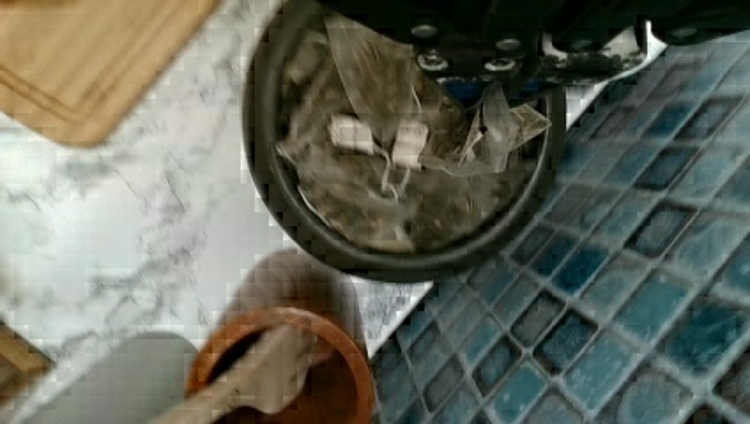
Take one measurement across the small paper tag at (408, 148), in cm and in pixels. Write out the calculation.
Actual size ≈ 1.9 cm
Edge pixels: (405, 164), (415, 123)
Size in pixels = √((415 − 405)² + (164 − 123)²) = 42 px
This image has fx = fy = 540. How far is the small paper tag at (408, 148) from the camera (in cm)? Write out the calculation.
Depth = focal length × actual size ÷ size in pixels = 540 × 1.9 ÷ 42 = 24.4 cm
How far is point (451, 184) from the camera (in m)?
0.253
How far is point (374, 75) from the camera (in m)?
0.244
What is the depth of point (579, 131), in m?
0.412
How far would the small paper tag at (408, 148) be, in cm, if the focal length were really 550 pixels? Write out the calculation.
Depth = focal length × actual size ÷ size in pixels = 550 × 1.9 ÷ 42 = 24.9 cm
